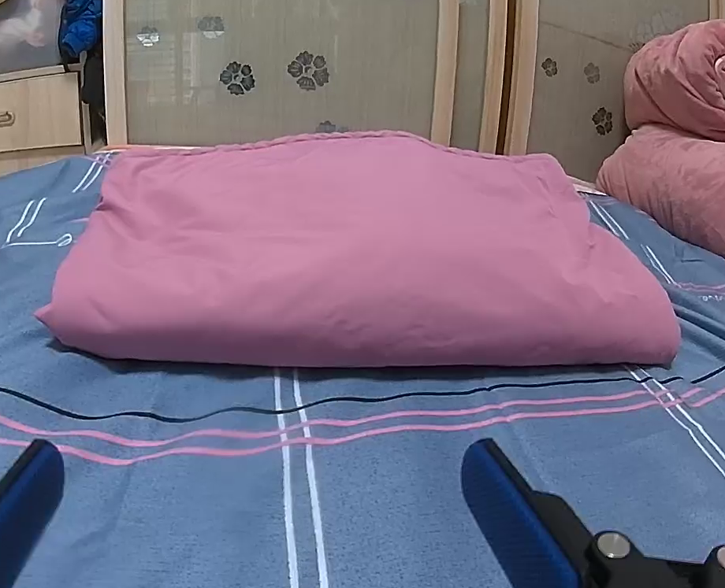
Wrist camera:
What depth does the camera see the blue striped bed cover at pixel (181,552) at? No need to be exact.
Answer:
around 178 mm
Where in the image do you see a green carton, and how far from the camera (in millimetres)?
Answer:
not in frame
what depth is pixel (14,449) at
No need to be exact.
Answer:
around 189 mm
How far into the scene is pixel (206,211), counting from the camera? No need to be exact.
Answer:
around 375 mm
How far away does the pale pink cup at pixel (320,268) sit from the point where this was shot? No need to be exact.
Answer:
no pale pink cup in this image
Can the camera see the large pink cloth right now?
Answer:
yep
